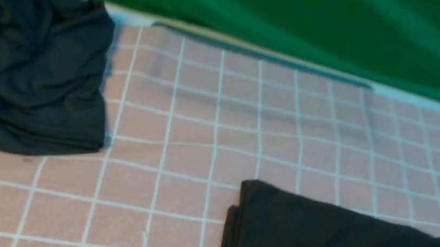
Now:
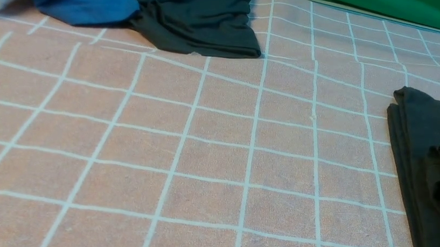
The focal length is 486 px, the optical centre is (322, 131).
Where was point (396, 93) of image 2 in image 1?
[243, 185]
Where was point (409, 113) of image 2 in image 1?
[244, 222]
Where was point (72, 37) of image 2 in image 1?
out of view
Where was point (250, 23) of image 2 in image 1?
[104, 84]
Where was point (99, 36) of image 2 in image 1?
out of view
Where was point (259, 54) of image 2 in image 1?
[102, 145]
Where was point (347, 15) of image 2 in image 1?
[222, 56]
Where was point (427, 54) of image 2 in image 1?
[294, 113]
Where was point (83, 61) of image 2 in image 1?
out of view
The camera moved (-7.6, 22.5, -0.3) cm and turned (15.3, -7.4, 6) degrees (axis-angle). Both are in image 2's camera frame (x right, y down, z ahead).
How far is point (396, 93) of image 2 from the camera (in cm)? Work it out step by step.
Same point in image 1: (243, 185)
Lens distortion: small
Without the rotation = (243, 185) rotated by (-15.3, 7.4, -6) degrees = (317, 328)
Parallax in y = 328 − 93 = 235 px
Pixels from centre = 328 − 131 = 197 px
Depth = (focal length × move down − pixels from centre × move ahead) ÷ parallax = (486 × 22.5 − 197 × (-0.3)) ÷ 235 = (10935 − (-59.1)) ÷ 235 = 10994.1 ÷ 235 = 46.8 cm
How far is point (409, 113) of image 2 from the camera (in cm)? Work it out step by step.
Same point in image 1: (244, 222)
Lens distortion: small
Without the rotation = (244, 222) rotated by (-15.3, 7.4, -6) degrees = (321, 370)
Parallax in y = 370 − 113 = 257 px
Pixels from centre = 370 − 131 = 239 px
Depth = (focal length × move down − pixels from centre × move ahead) ÷ parallax = (486 × 22.5 − 239 × (-0.3)) ÷ 257 = (10935 − (-71.7)) ÷ 257 = 11006.7 ÷ 257 = 42.8 cm
